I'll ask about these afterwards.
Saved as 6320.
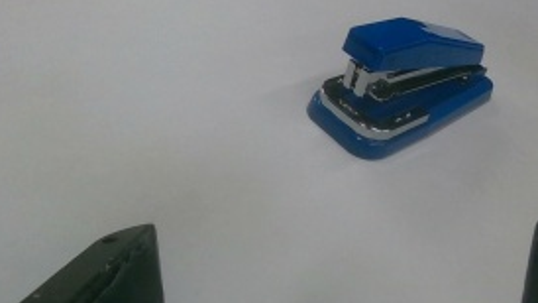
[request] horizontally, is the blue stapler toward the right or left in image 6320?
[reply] Right.
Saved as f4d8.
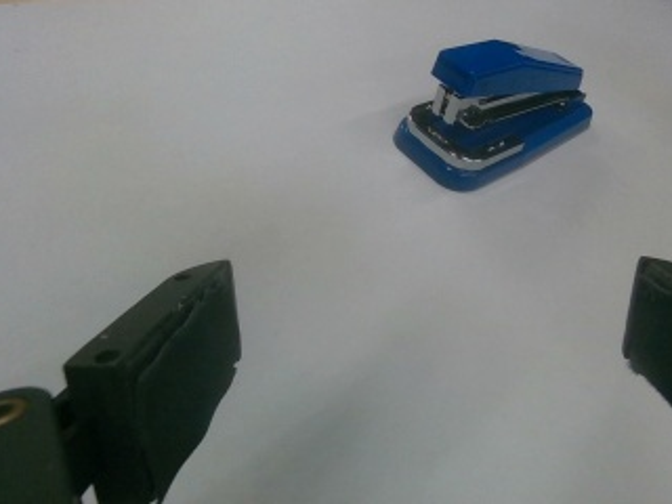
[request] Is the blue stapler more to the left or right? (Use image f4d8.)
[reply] Right.
